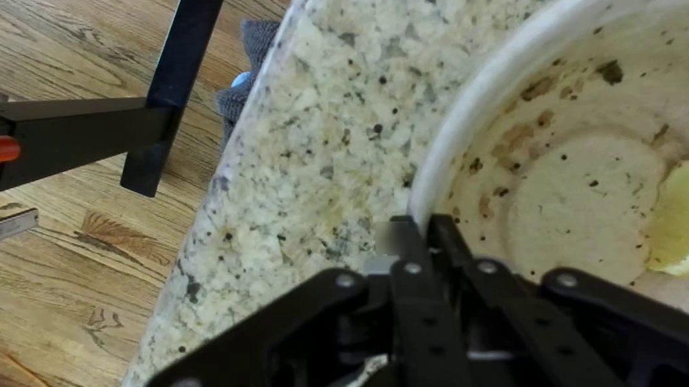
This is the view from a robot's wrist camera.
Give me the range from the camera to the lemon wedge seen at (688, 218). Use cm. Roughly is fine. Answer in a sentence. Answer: That's 21 cm.
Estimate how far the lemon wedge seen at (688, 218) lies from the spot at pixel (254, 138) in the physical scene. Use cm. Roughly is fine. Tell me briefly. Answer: Around 20 cm, point to point.
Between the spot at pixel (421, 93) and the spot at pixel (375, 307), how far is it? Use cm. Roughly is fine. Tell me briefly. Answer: Looks like 14 cm.
